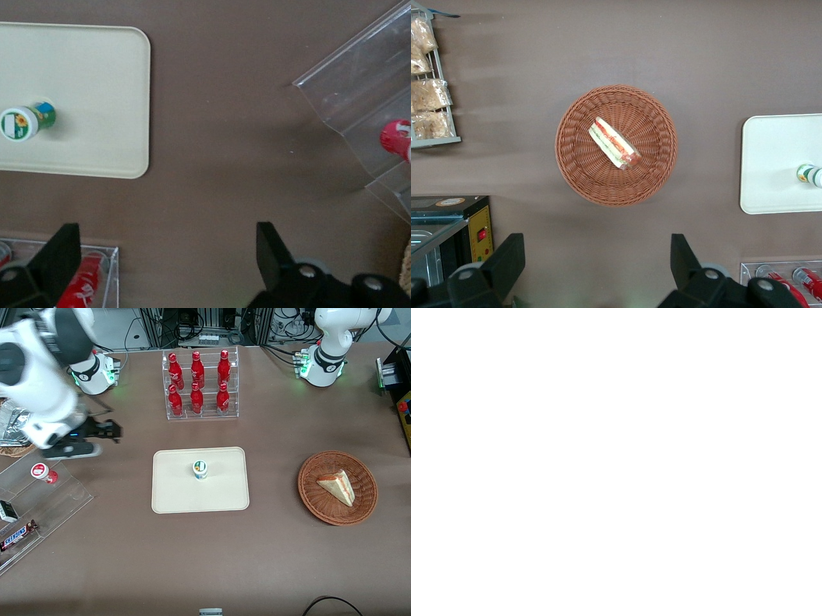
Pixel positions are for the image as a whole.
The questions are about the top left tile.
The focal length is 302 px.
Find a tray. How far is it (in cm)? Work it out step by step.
Pixel: (91, 75)
Edge pixels: (39, 172), (45, 24)
Size in the image = √((45 − 39)² + (172 − 24)²) = 148 px
Actual size ≈ 27.2 cm
Distance from the camera = focal length × actual size ÷ size in the image = 302 × 27.2 ÷ 148 = 55.5 cm
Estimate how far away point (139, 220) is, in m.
0.581
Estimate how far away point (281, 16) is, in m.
0.486
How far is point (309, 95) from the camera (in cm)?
51.1
